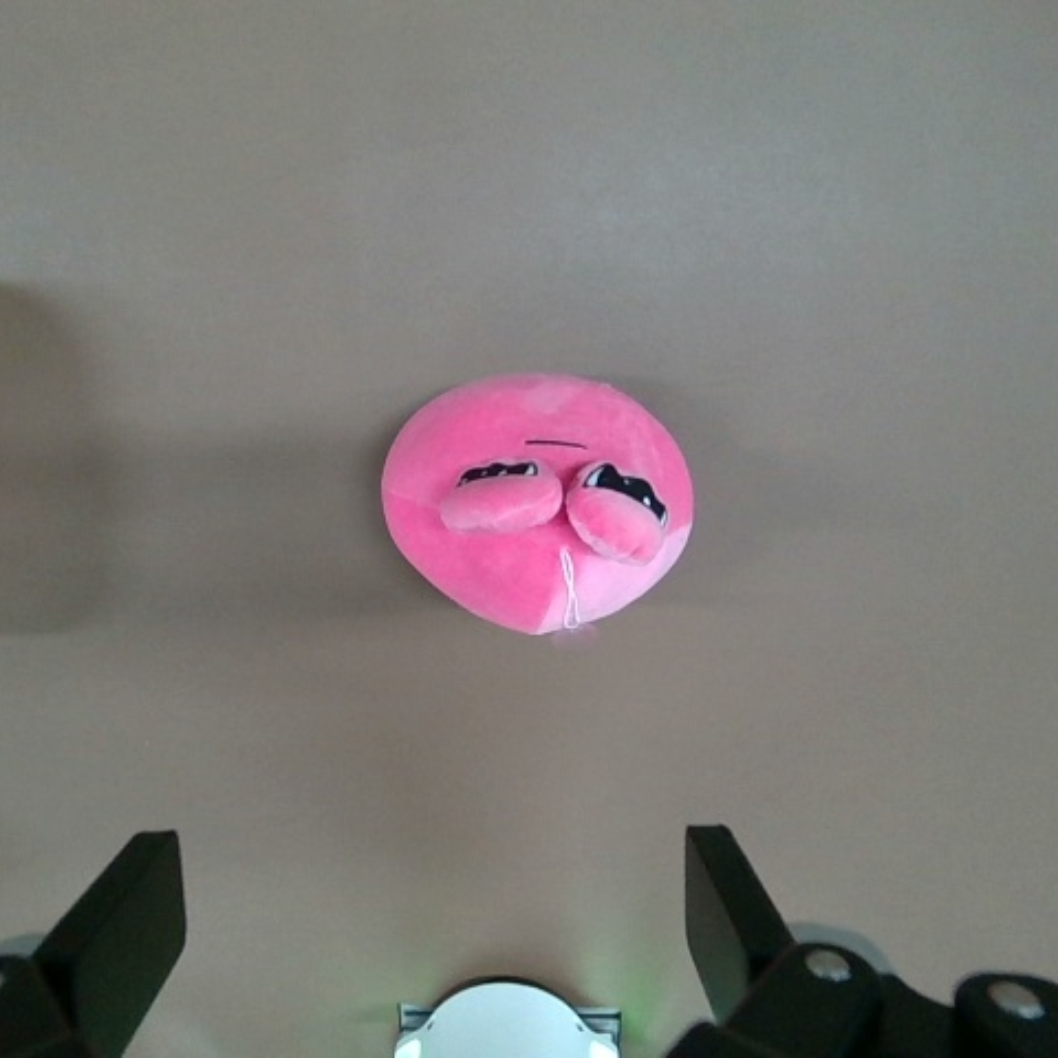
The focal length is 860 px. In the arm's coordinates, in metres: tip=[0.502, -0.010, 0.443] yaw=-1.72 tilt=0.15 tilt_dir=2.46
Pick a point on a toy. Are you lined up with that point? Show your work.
Toy: at (536, 490)
Going straight down, the gripper lands at: (502, 526)
Error right in the image ≈ 0.017 m
Error up in the image ≈ 0.017 m
Image right, in the arm's axes = (cos(yaw), sin(yaw)) = (cos(-1.72), sin(-1.72)) = (-0.149, -0.989)
Image up, in the arm's axes = (-sin(yaw), cos(yaw)) = (0.989, -0.149)
Move = error right · image right + error up · image up = 0.017 · (-0.149, -0.989) + 0.017 · (0.989, -0.149) = (0.014, -0.019) m
Goal = tip + move = (0.502, -0.010) + (0.014, -0.019) = (0.516, -0.029) m
Length of the move = √(0.014² + (-0.019)²) = 0.024 m
Lined up (within 0.02 m)? 0.024 ≥ 0.02, so no
